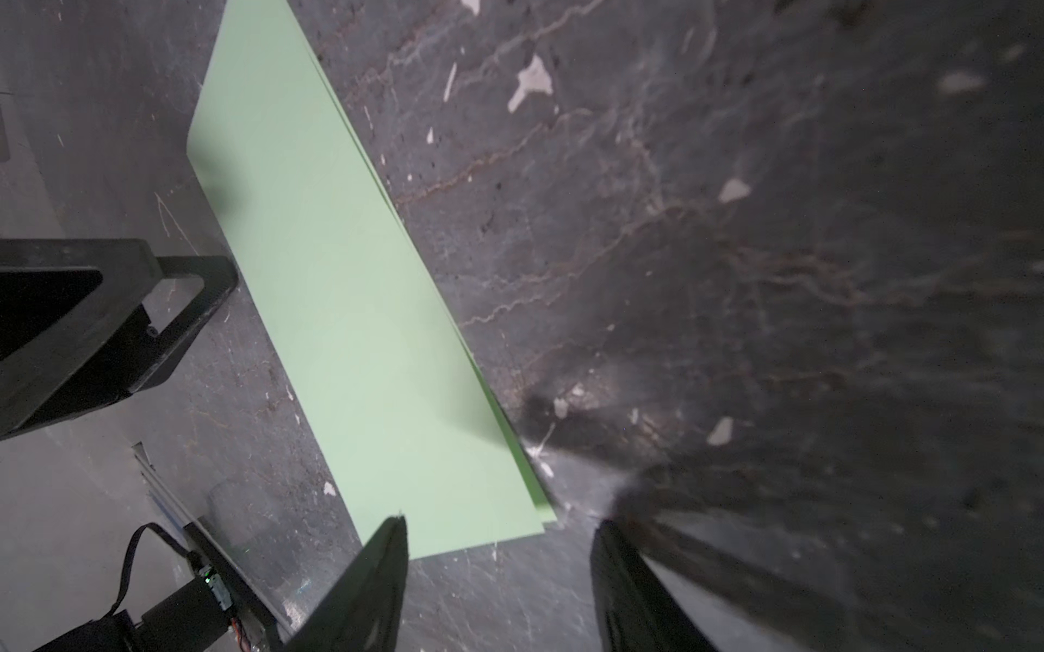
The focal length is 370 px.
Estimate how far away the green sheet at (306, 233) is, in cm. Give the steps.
Actual span: about 20.4 cm
Opposite edges: (213, 52), (468, 546)
Span in the image = sqrt((468 - 213)^2 + (546 - 52)^2) = 556 px
Depth = focal length * actual span / span in the image = 370 * 20.4 / 556 = 13.6 cm
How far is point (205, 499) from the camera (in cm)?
36.4
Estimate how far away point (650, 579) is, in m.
0.070
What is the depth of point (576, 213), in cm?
8.1
